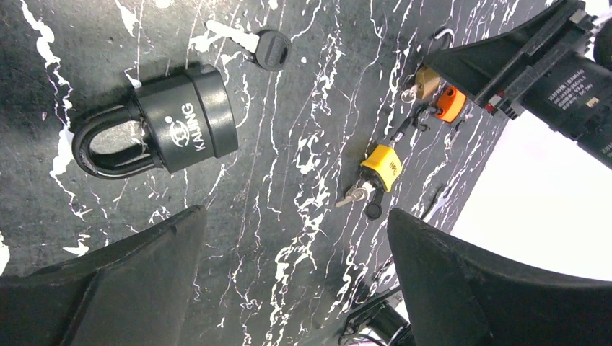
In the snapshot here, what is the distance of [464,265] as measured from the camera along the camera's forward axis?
0.265ft

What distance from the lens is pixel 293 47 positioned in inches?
9.11

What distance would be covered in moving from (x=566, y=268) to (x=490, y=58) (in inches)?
22.50

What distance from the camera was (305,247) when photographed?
1.216ft

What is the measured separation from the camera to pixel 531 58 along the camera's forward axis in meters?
0.262

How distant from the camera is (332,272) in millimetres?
446

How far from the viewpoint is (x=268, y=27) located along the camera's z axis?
0.692ft

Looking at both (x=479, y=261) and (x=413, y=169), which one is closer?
(x=479, y=261)

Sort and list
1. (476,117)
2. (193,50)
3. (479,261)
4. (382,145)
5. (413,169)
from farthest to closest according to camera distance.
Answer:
1. (476,117)
2. (413,169)
3. (382,145)
4. (193,50)
5. (479,261)

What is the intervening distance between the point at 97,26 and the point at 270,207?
7.58 inches

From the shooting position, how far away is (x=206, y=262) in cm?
27.9

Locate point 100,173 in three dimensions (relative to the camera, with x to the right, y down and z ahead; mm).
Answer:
(-113, -1, 175)

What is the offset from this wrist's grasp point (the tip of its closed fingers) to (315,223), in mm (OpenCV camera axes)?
(20, 36, 210)

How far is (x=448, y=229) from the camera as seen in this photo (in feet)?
2.354

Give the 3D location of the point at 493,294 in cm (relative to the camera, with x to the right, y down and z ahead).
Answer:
(4.3, 2.6, 6.8)

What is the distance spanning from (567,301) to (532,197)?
2.452 feet

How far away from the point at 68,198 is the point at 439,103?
40.2 cm

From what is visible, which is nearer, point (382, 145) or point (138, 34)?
point (138, 34)

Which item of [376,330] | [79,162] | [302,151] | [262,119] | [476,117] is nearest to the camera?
[79,162]

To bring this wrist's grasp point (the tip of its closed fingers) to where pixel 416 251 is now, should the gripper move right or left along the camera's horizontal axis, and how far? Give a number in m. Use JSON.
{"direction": "right", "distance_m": 0.044}

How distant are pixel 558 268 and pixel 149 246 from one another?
805 mm

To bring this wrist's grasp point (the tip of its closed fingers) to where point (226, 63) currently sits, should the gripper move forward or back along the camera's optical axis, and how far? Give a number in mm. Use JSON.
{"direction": "forward", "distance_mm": 55}

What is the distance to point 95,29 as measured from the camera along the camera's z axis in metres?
0.154

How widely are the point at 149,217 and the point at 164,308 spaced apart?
0.135 m

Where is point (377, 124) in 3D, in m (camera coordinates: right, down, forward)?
(0.085, -0.057, 0.344)

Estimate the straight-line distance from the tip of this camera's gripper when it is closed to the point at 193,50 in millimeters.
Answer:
119

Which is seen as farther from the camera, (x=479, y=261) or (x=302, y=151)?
(x=302, y=151)
